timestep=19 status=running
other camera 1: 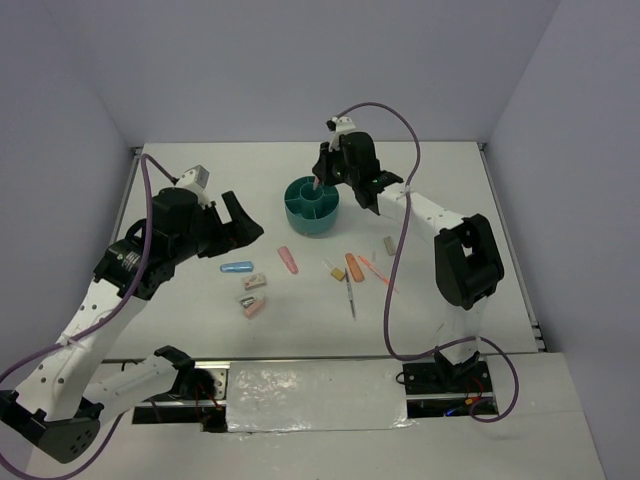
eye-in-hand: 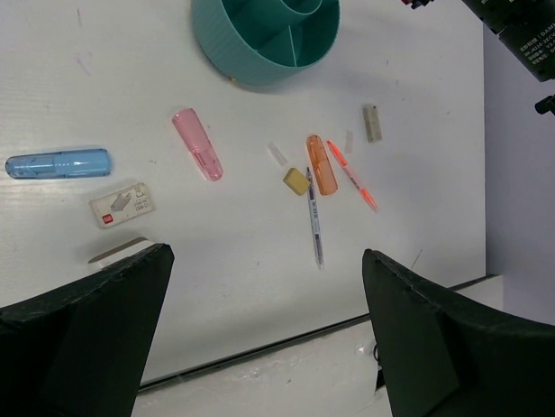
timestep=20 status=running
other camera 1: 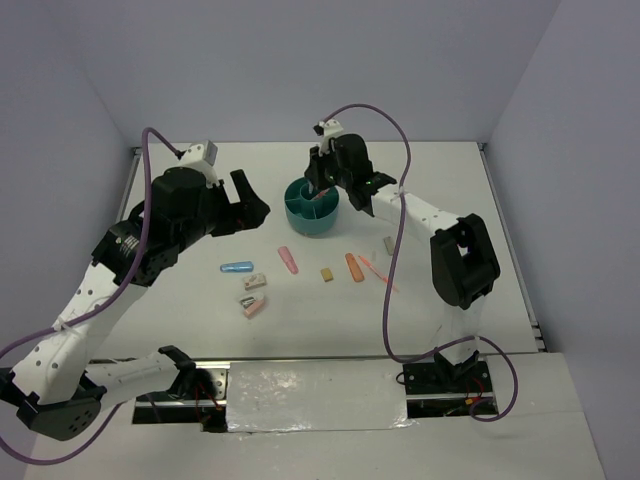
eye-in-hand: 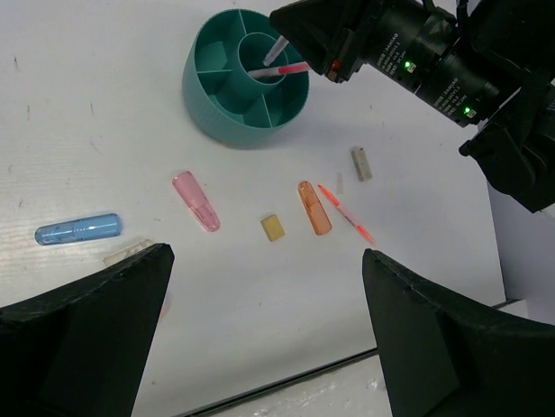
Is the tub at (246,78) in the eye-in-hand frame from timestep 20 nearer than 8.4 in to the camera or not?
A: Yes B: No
B: No
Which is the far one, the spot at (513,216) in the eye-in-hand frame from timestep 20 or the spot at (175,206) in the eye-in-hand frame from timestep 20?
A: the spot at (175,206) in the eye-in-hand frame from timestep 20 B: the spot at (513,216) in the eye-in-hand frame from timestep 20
B: the spot at (513,216) in the eye-in-hand frame from timestep 20
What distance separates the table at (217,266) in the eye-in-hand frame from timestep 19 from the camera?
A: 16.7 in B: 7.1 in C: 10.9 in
A: 16.7 in
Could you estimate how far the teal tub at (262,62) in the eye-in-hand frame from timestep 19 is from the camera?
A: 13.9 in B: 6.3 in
A: 13.9 in
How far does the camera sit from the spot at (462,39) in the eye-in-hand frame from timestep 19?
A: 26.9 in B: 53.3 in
A: 26.9 in
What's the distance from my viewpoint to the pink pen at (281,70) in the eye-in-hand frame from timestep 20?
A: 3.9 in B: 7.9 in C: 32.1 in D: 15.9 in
D: 15.9 in
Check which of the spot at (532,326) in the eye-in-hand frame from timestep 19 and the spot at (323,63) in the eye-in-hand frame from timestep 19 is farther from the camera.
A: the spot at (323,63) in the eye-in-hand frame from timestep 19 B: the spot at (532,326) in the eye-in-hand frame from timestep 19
A: the spot at (323,63) in the eye-in-hand frame from timestep 19
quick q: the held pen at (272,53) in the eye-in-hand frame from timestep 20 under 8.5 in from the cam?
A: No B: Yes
A: No
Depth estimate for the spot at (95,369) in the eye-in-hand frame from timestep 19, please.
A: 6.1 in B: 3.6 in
B: 3.6 in
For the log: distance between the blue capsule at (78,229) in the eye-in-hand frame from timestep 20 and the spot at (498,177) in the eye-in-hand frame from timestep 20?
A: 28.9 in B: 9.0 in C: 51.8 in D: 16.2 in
D: 16.2 in
